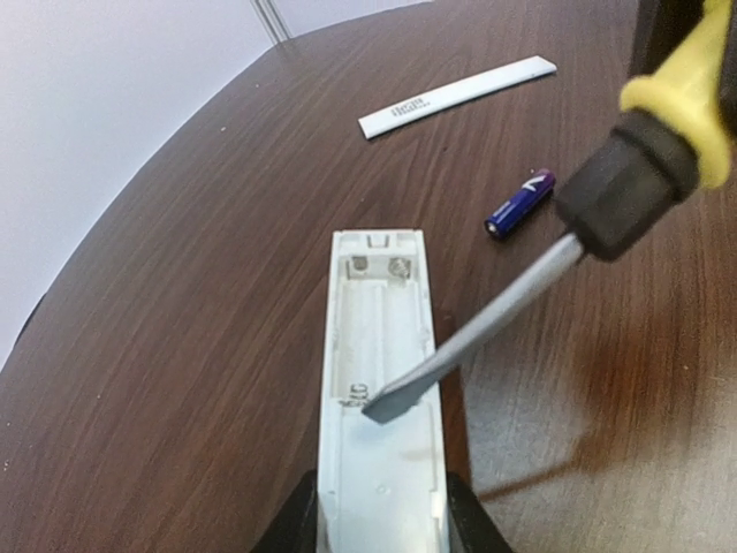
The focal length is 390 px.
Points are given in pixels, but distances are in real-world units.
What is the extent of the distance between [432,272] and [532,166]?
8.1cm

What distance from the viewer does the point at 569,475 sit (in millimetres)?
100

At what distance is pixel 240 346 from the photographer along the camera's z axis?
18.2cm

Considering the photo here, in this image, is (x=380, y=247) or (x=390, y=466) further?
(x=380, y=247)

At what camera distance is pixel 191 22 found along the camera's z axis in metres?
0.490

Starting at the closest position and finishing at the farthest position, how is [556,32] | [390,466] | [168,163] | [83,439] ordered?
[390,466], [83,439], [556,32], [168,163]

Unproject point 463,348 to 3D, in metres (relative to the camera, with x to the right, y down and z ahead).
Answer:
(0.014, 0.010, 0.064)

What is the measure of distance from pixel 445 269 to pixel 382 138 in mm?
127

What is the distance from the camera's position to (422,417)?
0.088 m

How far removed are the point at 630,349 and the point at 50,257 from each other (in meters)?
0.569

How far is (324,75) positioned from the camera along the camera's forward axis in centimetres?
38.3

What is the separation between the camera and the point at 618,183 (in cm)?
4.2

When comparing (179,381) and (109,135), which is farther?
(109,135)

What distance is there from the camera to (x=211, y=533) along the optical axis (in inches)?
4.96

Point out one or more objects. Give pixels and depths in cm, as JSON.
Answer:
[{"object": "white cover strip", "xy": [457, 98], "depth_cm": 24.3}]

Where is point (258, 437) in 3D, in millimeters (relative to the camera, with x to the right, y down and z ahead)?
(-49, 61, 147)

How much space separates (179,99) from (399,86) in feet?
1.345

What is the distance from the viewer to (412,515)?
0.074 metres
